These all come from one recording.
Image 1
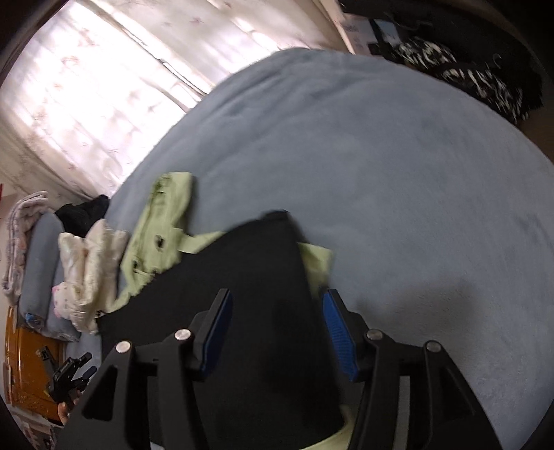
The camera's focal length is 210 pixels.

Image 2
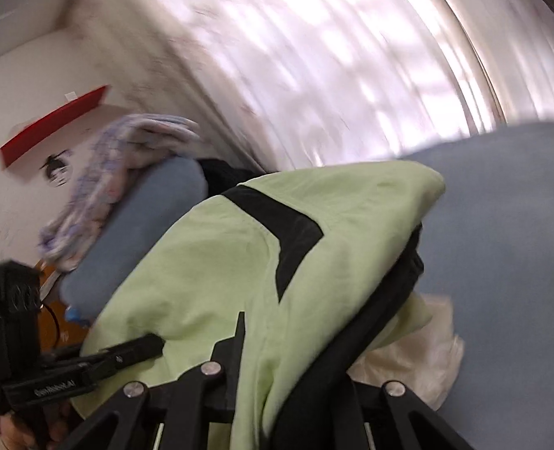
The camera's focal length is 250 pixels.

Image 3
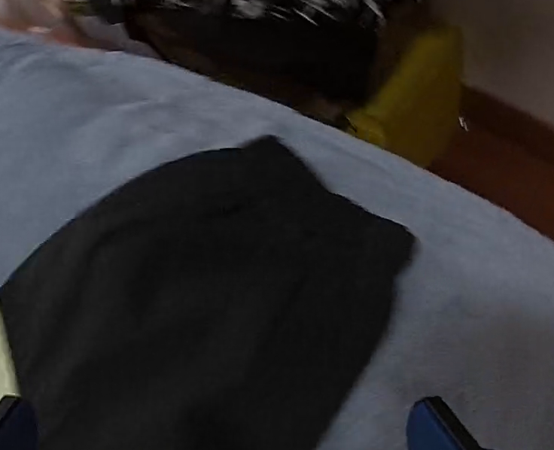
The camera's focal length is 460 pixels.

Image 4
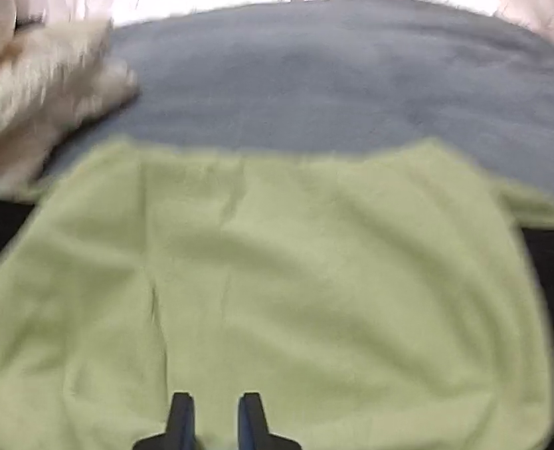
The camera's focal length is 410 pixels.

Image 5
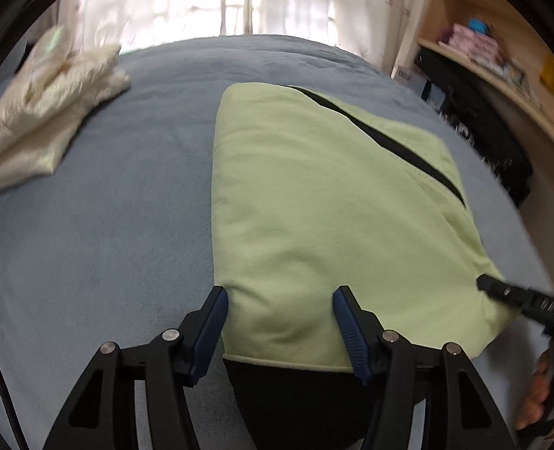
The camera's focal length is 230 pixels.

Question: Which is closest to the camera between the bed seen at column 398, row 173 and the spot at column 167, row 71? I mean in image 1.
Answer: the bed seen at column 398, row 173

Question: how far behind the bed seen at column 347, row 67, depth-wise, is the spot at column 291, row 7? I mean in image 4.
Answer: 15.3 inches

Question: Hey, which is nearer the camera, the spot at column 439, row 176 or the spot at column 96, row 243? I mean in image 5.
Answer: the spot at column 96, row 243

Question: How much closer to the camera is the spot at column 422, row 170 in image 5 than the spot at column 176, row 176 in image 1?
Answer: 10.1 inches

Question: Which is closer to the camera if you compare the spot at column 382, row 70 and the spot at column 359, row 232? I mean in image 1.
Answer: the spot at column 359, row 232

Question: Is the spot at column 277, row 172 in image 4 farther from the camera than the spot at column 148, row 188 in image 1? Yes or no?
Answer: no

